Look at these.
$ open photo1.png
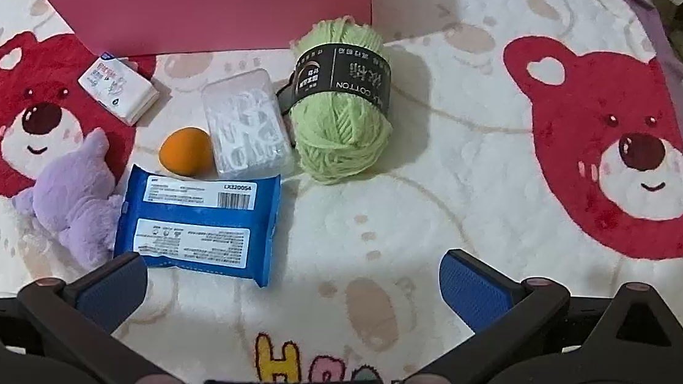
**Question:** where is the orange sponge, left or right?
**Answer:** left

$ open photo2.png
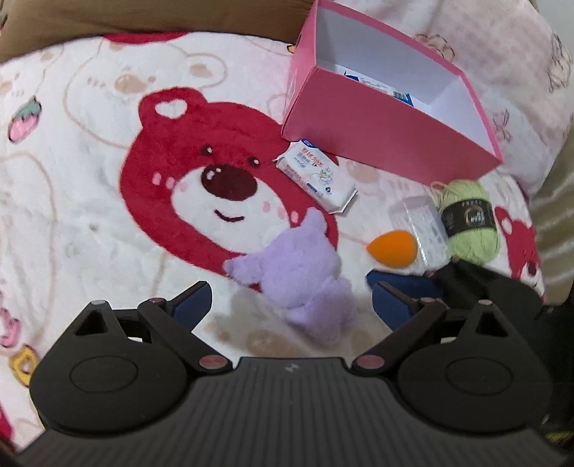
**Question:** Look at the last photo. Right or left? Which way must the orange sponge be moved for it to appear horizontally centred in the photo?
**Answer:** left

